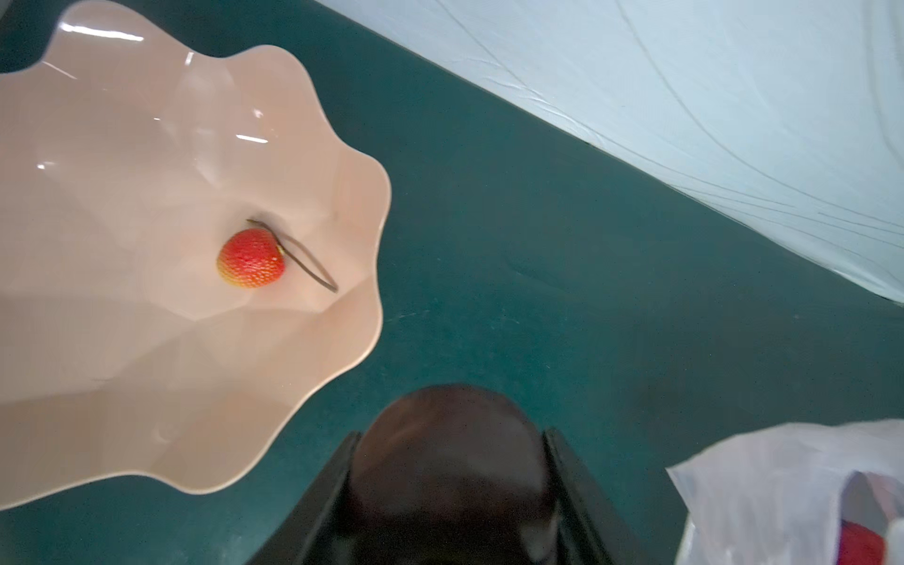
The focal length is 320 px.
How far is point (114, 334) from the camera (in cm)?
19.5
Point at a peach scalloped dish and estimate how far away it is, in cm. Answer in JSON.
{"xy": [122, 343], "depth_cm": 19.5}
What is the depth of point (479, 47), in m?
0.290
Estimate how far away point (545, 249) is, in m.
0.317
